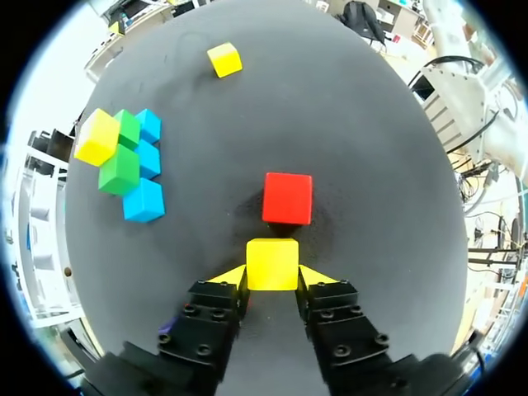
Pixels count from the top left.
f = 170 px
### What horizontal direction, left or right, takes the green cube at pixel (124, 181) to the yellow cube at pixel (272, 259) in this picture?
right

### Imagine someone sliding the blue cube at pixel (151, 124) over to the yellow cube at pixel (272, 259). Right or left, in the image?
right

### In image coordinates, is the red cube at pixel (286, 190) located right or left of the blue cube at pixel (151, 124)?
right

